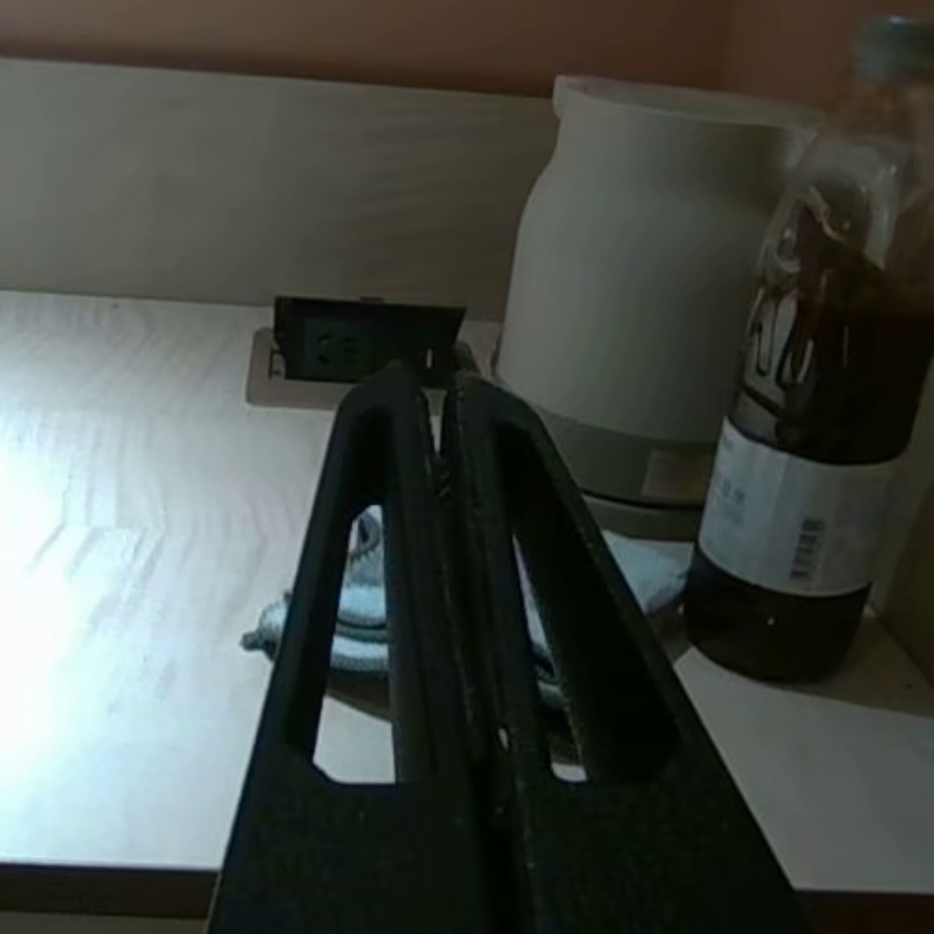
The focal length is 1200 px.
Query: the bottle at pixel <862, 230>, width
(A) 2.8 cm (B) 5.9 cm (C) 1.3 cm
Result: (B) 5.9 cm
Query: Estimate the physical length of the bottle at pixel <862, 230> from the picture.
(A) 23.1 cm (B) 14.8 cm
Result: (A) 23.1 cm
Query: Camera-to-bottle at pixel <862, 230> range?
(A) 57.5 cm (B) 38.3 cm
Result: (B) 38.3 cm
